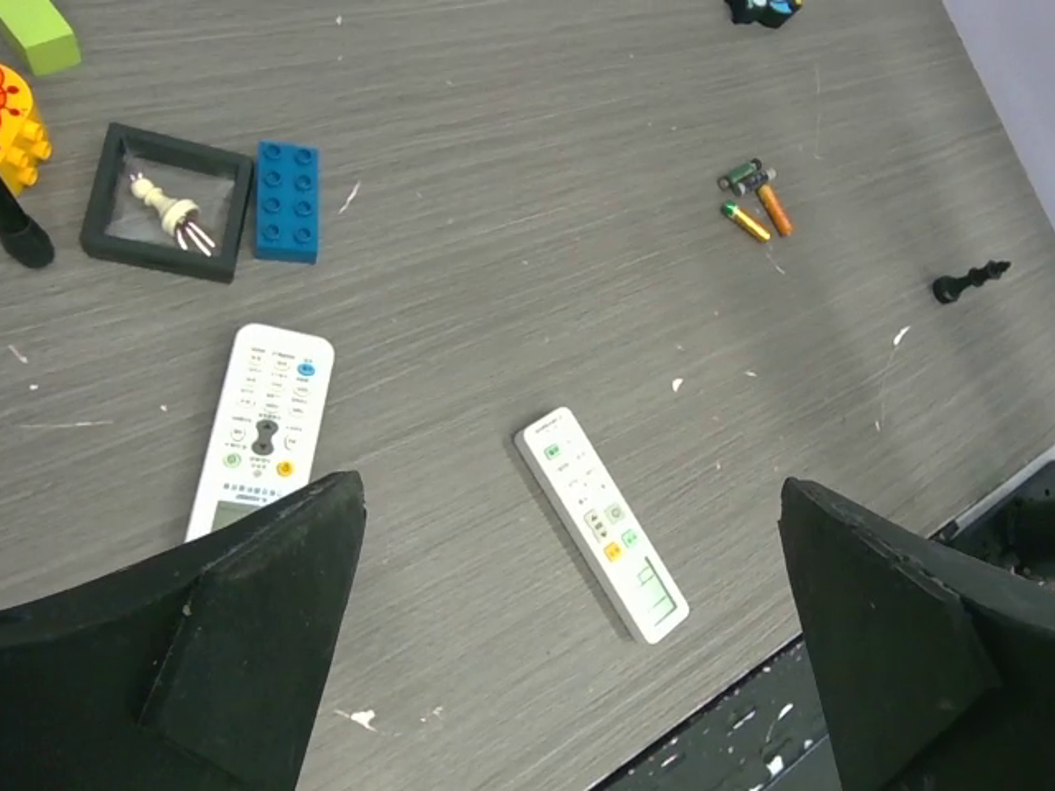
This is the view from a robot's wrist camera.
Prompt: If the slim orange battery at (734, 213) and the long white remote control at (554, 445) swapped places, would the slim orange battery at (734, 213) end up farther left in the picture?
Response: yes

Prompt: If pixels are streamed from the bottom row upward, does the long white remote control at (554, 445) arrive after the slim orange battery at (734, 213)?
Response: no

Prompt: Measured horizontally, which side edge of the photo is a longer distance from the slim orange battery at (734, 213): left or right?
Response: left

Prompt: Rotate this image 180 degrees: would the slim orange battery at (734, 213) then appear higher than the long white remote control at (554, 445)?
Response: no

